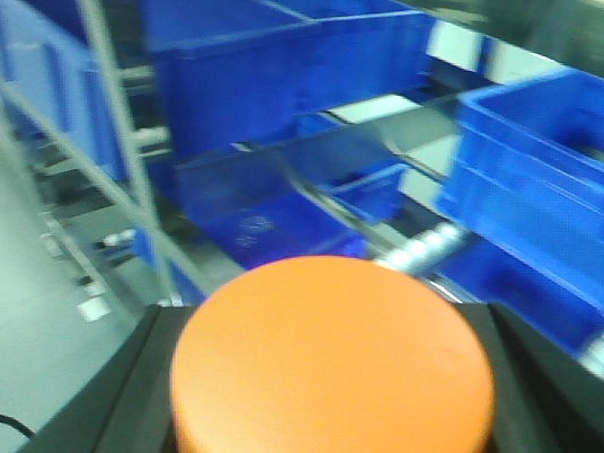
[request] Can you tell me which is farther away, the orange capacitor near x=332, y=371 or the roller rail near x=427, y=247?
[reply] roller rail
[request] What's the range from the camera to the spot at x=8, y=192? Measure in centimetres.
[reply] 180.0
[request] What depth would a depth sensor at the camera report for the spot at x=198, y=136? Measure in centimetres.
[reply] 78.3
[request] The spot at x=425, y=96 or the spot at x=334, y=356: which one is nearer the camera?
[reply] spot at x=334, y=356
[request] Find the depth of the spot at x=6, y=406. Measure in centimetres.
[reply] 127.2
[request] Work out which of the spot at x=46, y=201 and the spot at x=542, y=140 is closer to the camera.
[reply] spot at x=542, y=140
